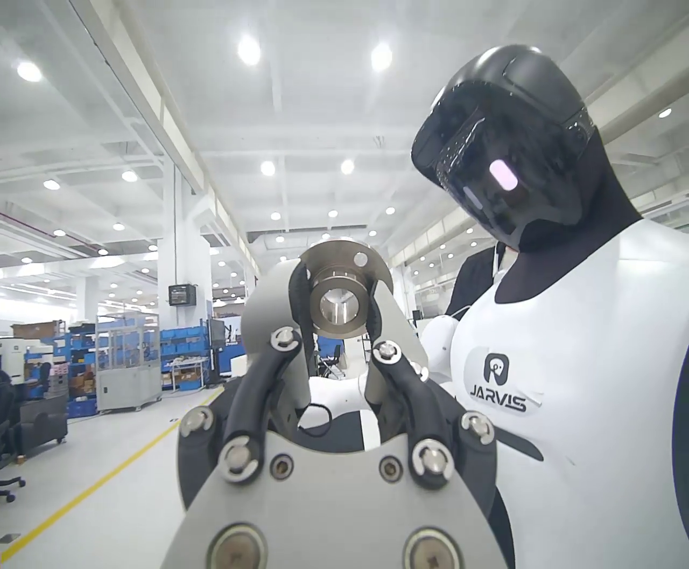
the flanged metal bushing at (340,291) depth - 5 in
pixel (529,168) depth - 11 in
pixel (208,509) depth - 2 in
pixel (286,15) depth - 125 in
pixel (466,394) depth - 12 in
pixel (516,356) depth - 10 in
